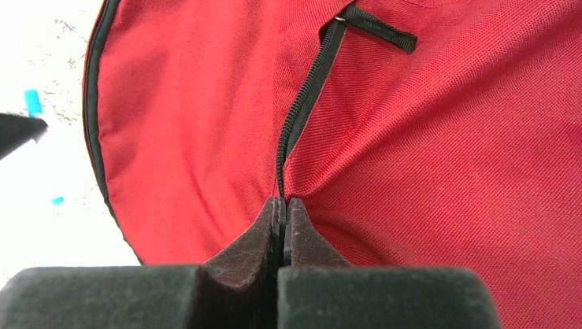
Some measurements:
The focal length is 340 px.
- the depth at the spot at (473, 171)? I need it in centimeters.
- 18.3 centimetres.
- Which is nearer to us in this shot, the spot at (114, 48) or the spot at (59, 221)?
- The spot at (114, 48).
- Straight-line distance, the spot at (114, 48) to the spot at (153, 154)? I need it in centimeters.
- 8.7 centimetres.
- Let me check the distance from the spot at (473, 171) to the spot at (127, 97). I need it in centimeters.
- 25.7 centimetres.
